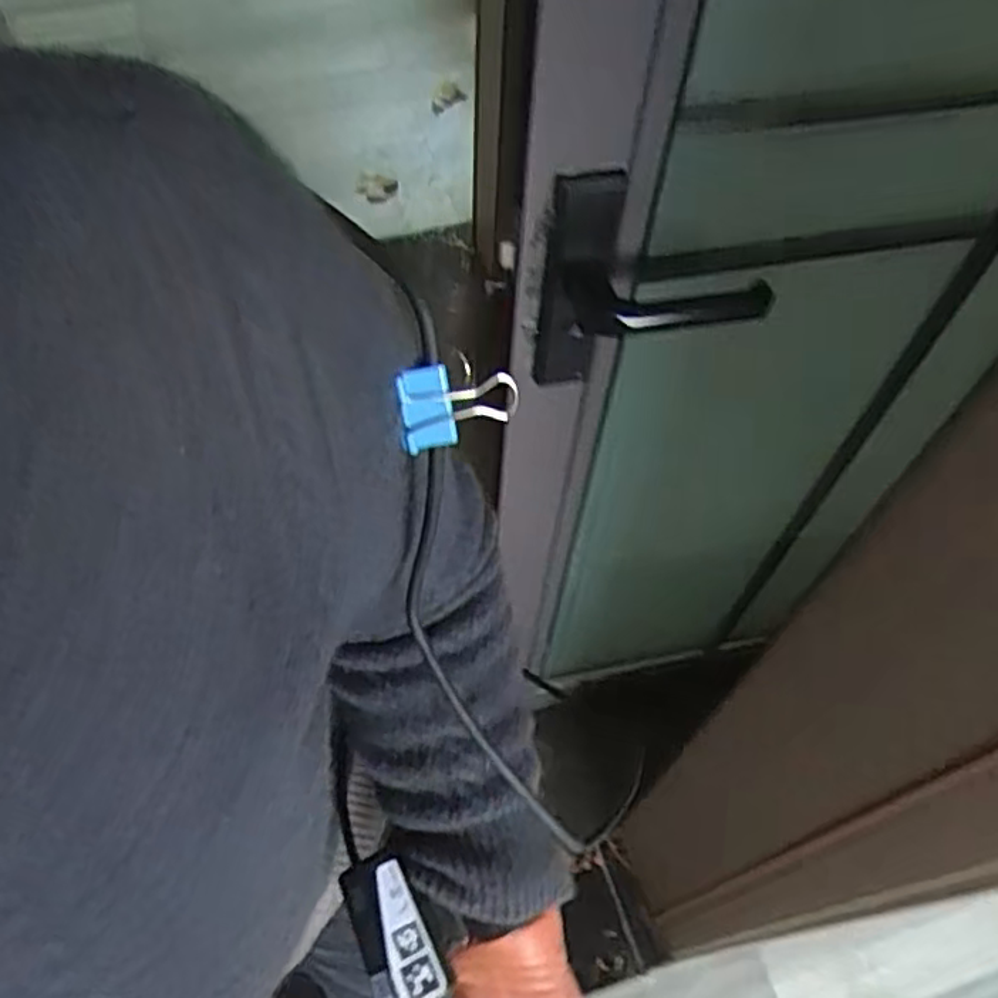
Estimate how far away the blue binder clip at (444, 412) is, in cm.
26.2
